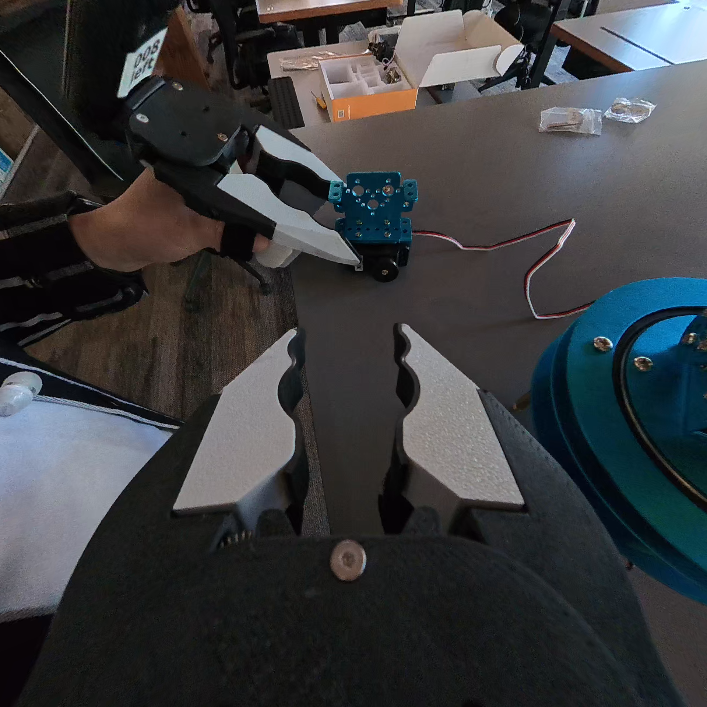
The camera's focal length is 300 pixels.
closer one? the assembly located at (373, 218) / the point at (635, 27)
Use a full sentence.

Measured from the camera, the closer of the assembly located at (373, 218) and the point at (635, 27) is the assembly located at (373, 218).

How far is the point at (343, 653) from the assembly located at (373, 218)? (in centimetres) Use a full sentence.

The direct distance between the point at (343, 653) and the assembly located at (373, 218) works out to 23.1 centimeters.

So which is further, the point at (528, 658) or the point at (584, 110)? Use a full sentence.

As for the point at (528, 658) and the point at (584, 110), the farther away is the point at (584, 110).

